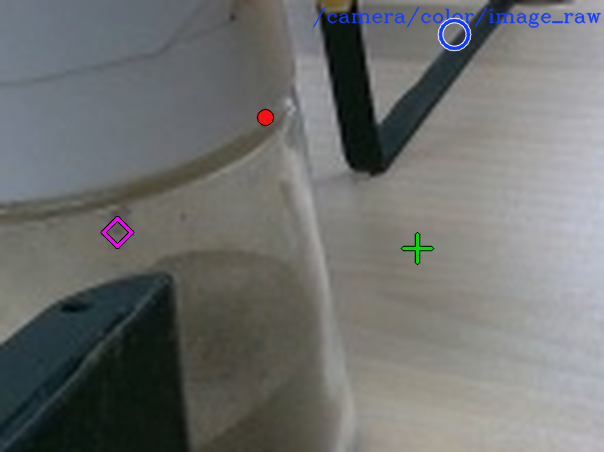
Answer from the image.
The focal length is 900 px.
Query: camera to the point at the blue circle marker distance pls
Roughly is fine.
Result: 34 cm.
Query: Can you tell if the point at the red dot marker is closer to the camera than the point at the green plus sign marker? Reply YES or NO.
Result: YES.
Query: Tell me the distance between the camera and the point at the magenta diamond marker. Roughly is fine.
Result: 11 cm.
